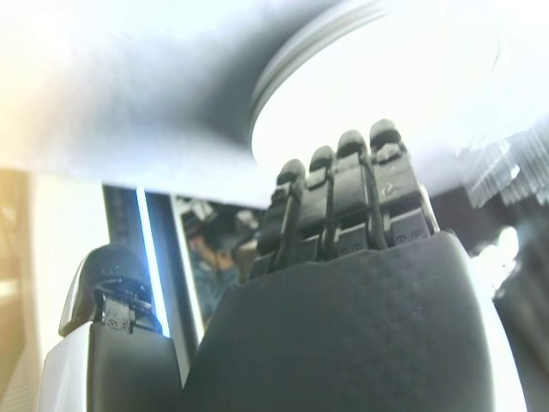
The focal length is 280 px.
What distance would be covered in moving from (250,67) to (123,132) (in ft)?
0.34

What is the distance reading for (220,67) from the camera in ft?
0.59

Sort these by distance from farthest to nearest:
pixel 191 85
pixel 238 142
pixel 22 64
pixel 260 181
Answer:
1. pixel 260 181
2. pixel 238 142
3. pixel 191 85
4. pixel 22 64

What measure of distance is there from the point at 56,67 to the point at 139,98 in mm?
45

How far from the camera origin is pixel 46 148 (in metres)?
0.19

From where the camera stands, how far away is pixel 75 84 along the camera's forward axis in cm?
15.6

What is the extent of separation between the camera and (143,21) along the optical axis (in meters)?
0.14

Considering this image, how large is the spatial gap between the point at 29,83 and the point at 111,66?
0.04 m

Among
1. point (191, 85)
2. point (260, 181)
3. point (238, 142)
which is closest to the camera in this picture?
point (191, 85)

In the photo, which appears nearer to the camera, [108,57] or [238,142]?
[108,57]

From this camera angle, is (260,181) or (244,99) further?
(260,181)

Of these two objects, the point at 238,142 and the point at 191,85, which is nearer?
the point at 191,85

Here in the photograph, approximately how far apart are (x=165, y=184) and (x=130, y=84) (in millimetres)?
142

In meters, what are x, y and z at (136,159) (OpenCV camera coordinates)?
(-0.134, -0.051, 0.241)

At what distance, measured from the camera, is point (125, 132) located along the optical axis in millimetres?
206

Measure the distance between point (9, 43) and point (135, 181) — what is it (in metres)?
0.16

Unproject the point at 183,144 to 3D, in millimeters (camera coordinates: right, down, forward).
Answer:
(-96, -64, 245)

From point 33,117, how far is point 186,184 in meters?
0.15

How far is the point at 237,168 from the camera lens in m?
0.32

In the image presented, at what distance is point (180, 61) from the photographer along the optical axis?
0.17m

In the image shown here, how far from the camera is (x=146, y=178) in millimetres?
276

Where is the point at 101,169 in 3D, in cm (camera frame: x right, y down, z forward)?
(-16.2, -4.2, 23.7)

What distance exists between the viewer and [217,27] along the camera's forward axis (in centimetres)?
15.3
